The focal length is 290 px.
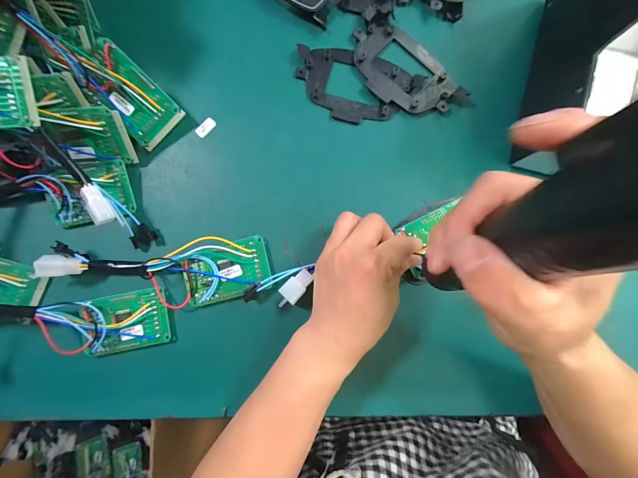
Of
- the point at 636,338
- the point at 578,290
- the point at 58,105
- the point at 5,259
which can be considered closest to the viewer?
the point at 578,290

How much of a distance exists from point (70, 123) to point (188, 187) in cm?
9.7

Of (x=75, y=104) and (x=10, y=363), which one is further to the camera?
(x=10, y=363)

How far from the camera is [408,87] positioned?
27.4 centimetres

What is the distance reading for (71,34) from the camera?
25.9 cm

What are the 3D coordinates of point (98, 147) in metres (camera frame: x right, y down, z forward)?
(-0.193, -0.080, 0.253)

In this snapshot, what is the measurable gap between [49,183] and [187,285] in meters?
0.144

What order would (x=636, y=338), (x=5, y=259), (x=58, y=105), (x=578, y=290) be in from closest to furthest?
(x=578, y=290)
(x=58, y=105)
(x=5, y=259)
(x=636, y=338)

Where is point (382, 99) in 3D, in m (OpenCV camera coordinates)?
(0.060, -0.132, 0.273)

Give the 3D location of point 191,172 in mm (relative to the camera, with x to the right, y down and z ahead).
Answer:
(-121, -63, 275)

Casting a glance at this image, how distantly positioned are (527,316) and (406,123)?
0.737ft

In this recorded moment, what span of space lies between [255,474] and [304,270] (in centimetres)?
14.7

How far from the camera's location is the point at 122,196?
0.259 m

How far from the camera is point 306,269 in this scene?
25.6 cm

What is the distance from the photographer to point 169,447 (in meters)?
0.354

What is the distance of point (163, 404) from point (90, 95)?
26.9 centimetres

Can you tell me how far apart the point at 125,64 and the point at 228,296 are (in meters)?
0.216

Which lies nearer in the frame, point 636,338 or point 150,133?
point 150,133

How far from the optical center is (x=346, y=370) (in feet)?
0.695

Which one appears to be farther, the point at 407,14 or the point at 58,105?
the point at 407,14

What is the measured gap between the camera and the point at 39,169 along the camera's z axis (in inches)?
9.65

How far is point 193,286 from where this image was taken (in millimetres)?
257

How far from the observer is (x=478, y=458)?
0.788 ft
